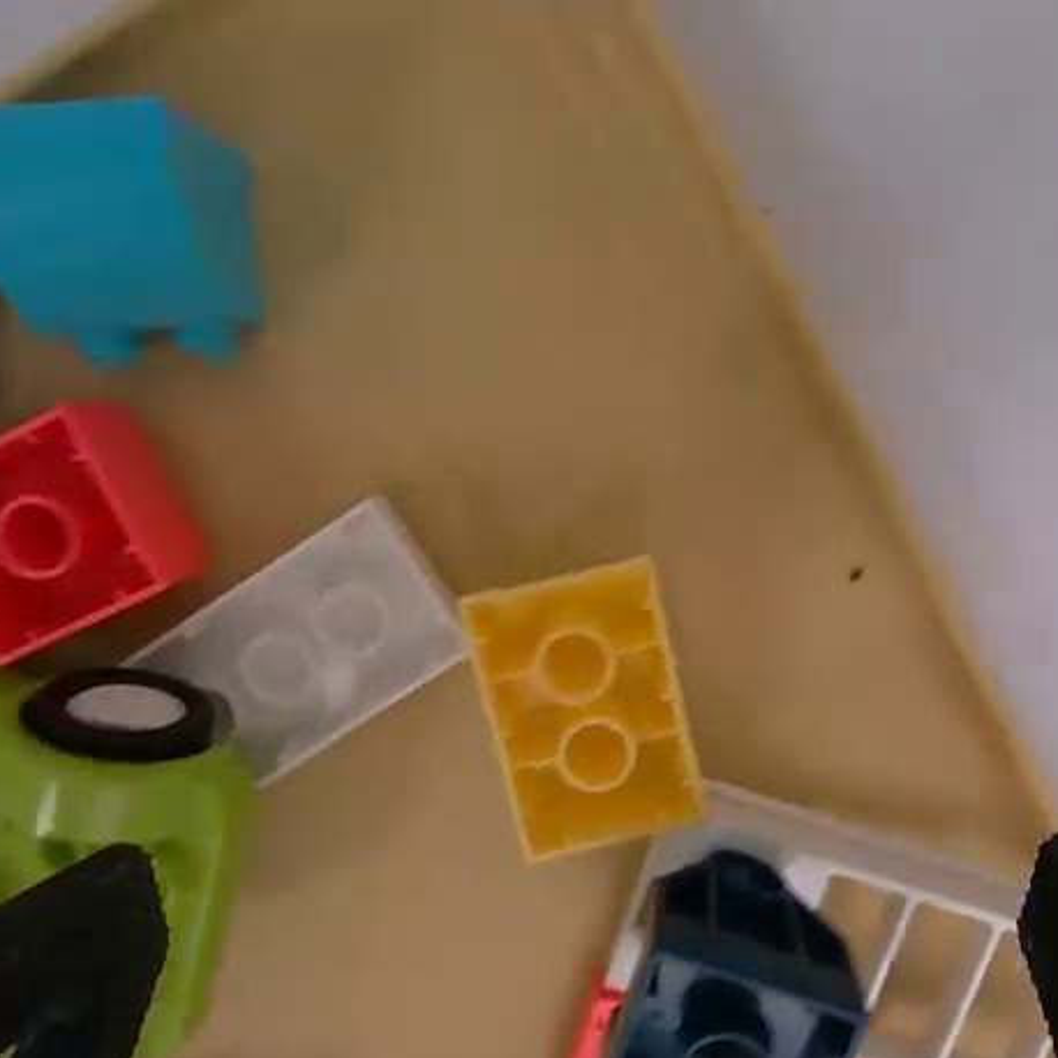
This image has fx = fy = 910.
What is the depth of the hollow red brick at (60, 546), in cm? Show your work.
Real size ≈ 3.3 cm
Endpoints: (3, 431), (98, 622)
Size in the image = √((98 - 3)² + (622 - 431)²) = 213 px
Distance from the camera = focal length × real size / size in the image = 910 × 3.3 / 213 = 14.1 cm
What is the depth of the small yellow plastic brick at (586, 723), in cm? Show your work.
Real size ≈ 4.6 cm
Endpoints: (554, 579), (614, 842)
Size in the image = √((614 - 554)² + (842 - 579)²) = 270 px
Distance from the camera = focal length × real size / size in the image = 910 × 4.6 / 270 = 15.5 cm
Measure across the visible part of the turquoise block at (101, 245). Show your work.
Real size ≈ 4.2 cm
Endpoints: (90, 101), (111, 365)
Size in the image = √((111 - 90)² + (365 - 101)²) = 265 px
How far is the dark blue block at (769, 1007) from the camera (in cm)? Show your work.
Real size ≈ 3.4 cm
Endpoints: (637, 970), (861, 1033)
Size in the image = √((861 - 637)² + (1033 - 970)²) = 233 px
Distance from the camera = focal length × real size / size in the image = 910 × 3.4 / 233 = 13.3 cm
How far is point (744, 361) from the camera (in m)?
0.16
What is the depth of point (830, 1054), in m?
0.13
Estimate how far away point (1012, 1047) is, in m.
0.19
